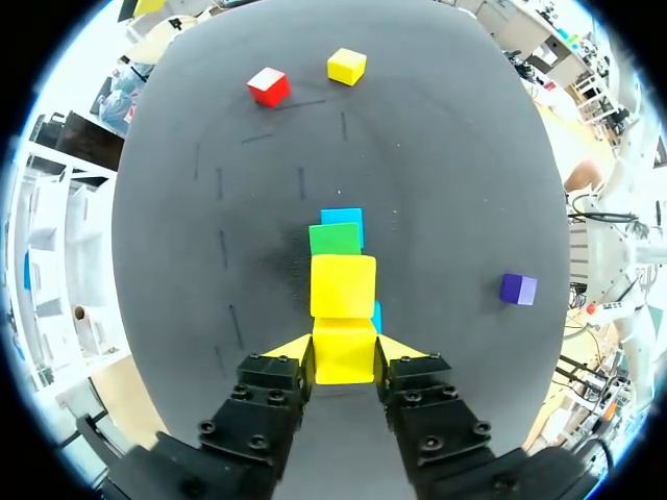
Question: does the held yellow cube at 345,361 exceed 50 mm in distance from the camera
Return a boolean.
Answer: true

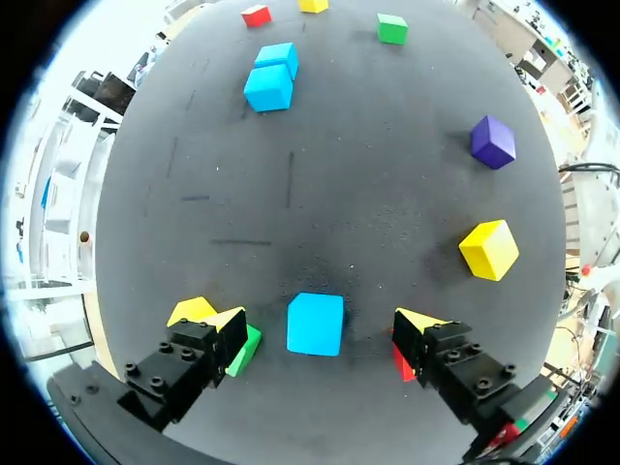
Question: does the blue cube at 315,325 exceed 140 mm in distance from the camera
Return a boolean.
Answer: false

